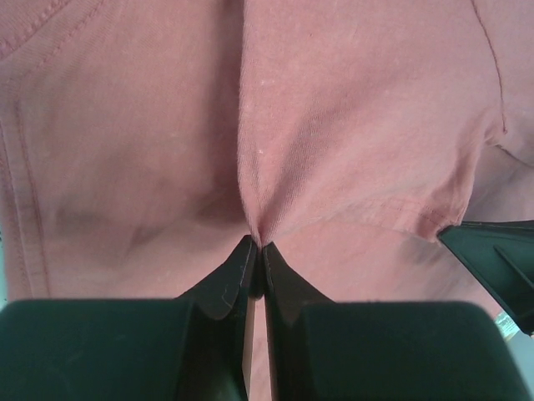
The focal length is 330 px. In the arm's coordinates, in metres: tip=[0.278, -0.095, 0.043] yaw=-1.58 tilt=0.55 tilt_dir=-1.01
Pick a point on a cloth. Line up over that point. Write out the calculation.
Cloth: at (340, 129)
Spot straight below the gripper: (232, 209)
Gap right in the image ≈ 0.056 m
Gap up in the image ≈ 0.038 m
Image right, in the arm's axes = (cos(yaw), sin(yaw)) = (cos(-1.58), sin(-1.58)) = (-0.009, -1.000)
Image up, in the arm's axes = (-sin(yaw), cos(yaw)) = (1.000, -0.009)
Move = gap right × image right + gap up × image up = 0.056 × (-0.009, -1.000) + 0.038 × (1.000, -0.009) = (0.037, -0.056) m
New position = tip + move = (0.278, -0.095) + (0.037, -0.056) = (0.315, -0.151) m
Length of the move = √(0.037² + (-0.056)²) = 0.067 m
Lined up already (within 0.02 m)? 0.067 ≥ 0.02, so no
